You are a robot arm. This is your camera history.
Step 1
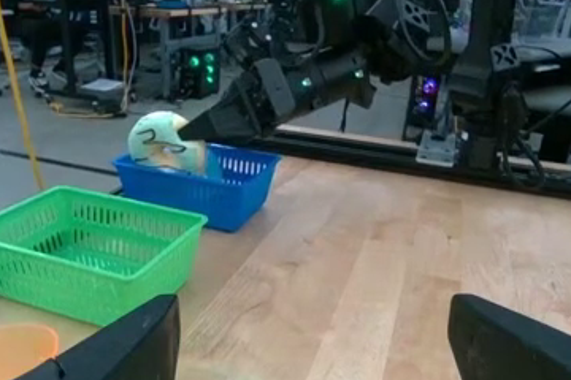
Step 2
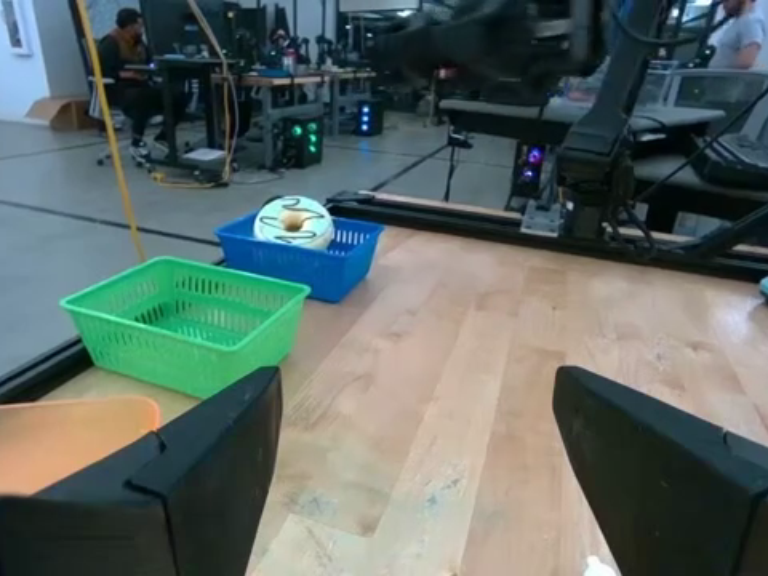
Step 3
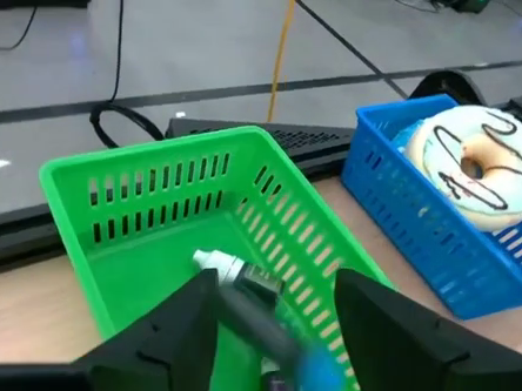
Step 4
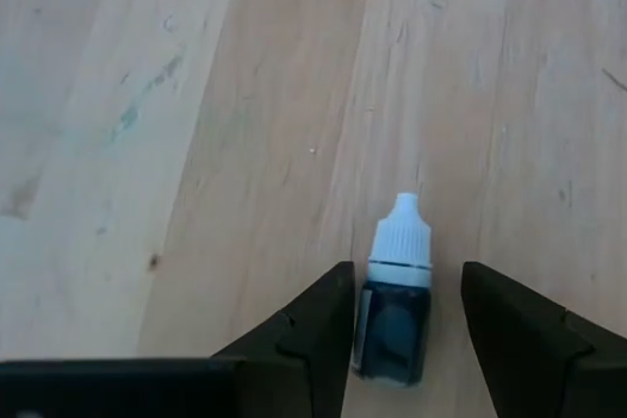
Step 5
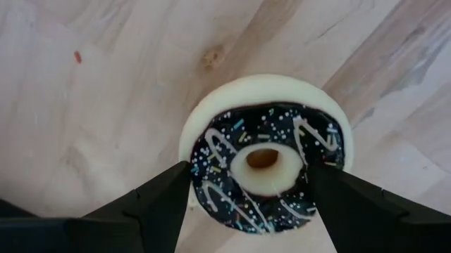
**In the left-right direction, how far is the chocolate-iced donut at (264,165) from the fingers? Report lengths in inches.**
right 0.3 inches

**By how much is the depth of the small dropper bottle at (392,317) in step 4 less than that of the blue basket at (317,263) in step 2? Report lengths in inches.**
16.0 inches

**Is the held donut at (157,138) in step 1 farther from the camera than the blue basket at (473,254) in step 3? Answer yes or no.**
yes

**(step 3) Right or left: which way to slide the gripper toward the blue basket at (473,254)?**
right

